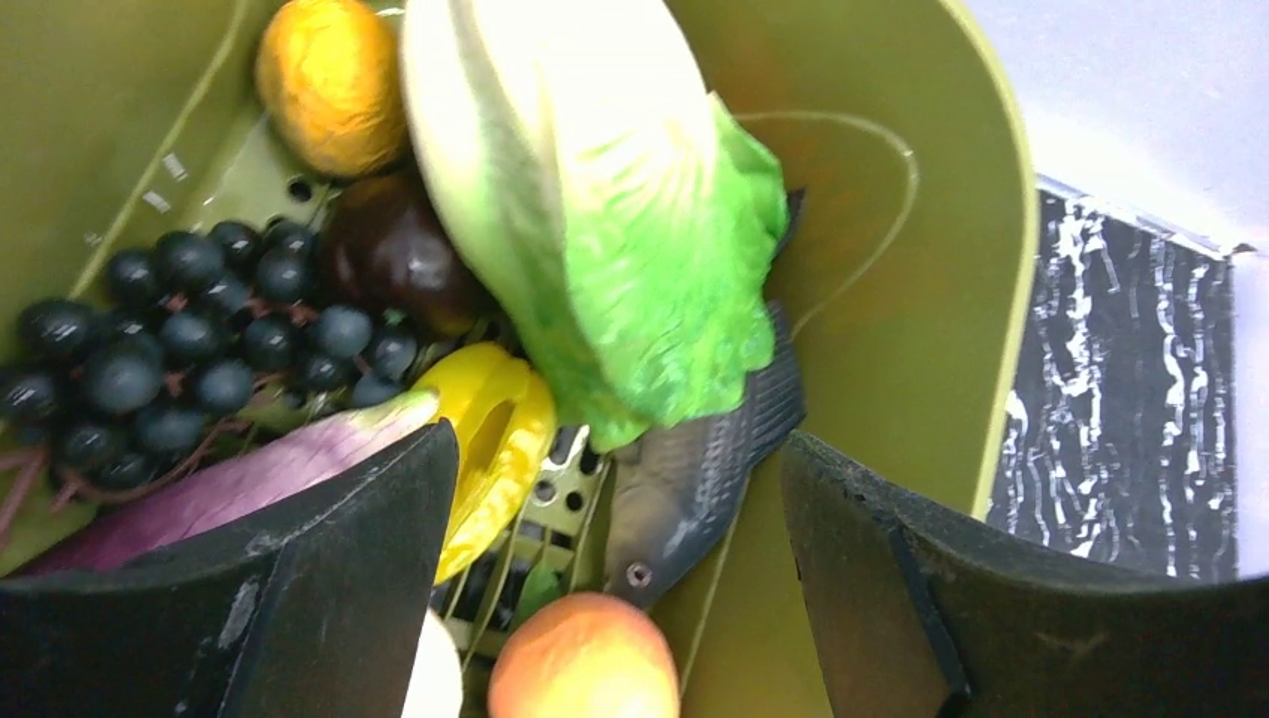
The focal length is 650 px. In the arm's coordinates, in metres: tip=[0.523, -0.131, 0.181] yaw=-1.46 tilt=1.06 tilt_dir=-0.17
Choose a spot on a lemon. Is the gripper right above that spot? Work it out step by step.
Lemon: pixel (328, 75)
Going straight down, the gripper lands at: (496, 444)
Gap right in the image ≈ -0.065 m
Gap up in the image ≈ 0.121 m
Image right, in the arm's axes = (cos(yaw), sin(yaw)) = (cos(-1.46), sin(-1.46)) = (0.111, -0.994)
Image up, in the arm's axes = (-sin(yaw), cos(yaw)) = (0.994, 0.111)
Move = gap right × image right + gap up × image up = -0.065 × (0.111, -0.994) + 0.121 × (0.994, 0.111) = (0.113, 0.078) m
New position = tip + move = (0.523, -0.131) + (0.113, 0.078) = (0.636, -0.053) m
Distance to move = √(0.113² + 0.078²) = 0.137 m
Lined up (within 0.02 m)? 0.137 ≥ 0.02, so no
